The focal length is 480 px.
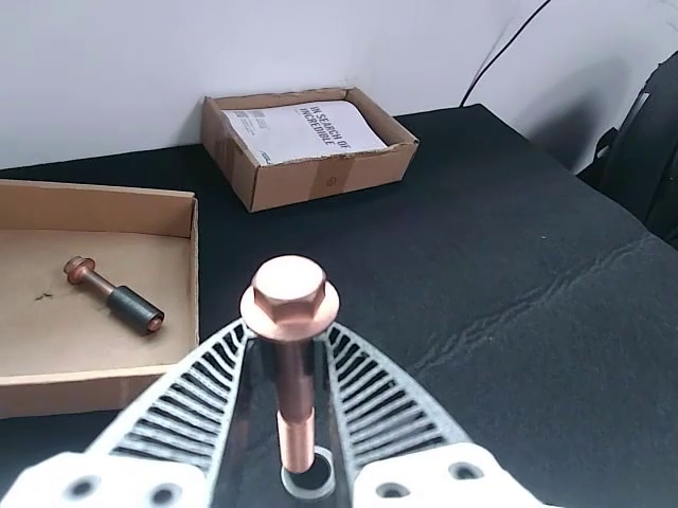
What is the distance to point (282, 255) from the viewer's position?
47.8 centimetres

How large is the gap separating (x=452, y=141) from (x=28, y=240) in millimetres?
607

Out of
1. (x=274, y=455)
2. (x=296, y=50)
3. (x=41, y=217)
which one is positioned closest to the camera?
(x=274, y=455)

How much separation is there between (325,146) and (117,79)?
230 mm

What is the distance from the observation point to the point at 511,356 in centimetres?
41.7

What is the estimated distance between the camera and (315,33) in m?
0.595

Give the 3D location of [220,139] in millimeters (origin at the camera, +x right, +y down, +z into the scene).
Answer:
(-135, -127, 549)

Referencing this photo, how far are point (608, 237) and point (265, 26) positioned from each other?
1.628ft

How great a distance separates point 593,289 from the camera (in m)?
0.516

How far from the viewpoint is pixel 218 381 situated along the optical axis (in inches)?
3.99

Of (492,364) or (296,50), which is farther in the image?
(296,50)

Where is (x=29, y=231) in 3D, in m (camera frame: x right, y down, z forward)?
(-0.280, -0.017, 0.435)

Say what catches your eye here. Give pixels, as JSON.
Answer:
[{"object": "copper bolt", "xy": [288, 300]}]

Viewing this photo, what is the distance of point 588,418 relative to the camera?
37.5cm

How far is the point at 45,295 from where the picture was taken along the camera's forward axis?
1.252 feet

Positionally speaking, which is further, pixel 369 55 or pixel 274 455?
pixel 369 55

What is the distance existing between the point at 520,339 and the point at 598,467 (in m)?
0.121

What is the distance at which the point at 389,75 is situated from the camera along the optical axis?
70.3 centimetres
